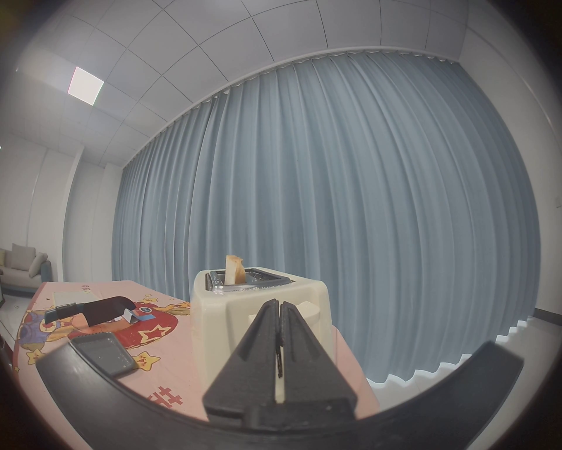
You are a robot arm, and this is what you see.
Q1. Depth to point [282, 211], please. Measure in cm. Number only.
A1. 92.2

Q2. Roughly how far is point [157, 232] from point [209, 208] in the actual scene, in cm? Number only.
A2. 87.1

Q3. Point [218, 330] further away than point [388, 220]? (Y/N)
A3. N

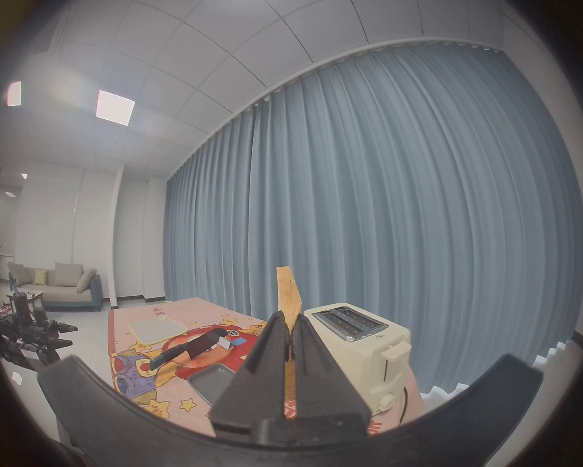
Q4. Depth to point [190, 285], please. Measure in cm. Number only.
A4. 205.7

Q5. Roughly how far is point [179, 175] from point [190, 285] in the actual scene, in cm? Number only.
A5. 222.4

Q6. Point [338, 191] further away than point [297, 226]? (Y/N)
A6. N

